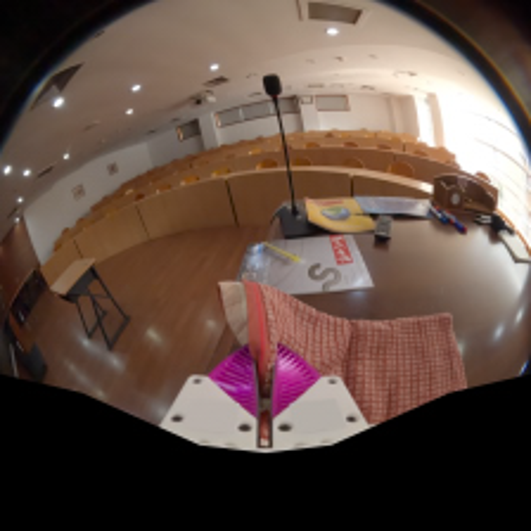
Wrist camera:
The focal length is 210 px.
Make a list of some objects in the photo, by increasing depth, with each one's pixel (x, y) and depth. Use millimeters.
- black remote: [382, 228], 494 mm
- wooden chair: [399, 167], 2060 mm
- wooden chair: [264, 164], 3112 mm

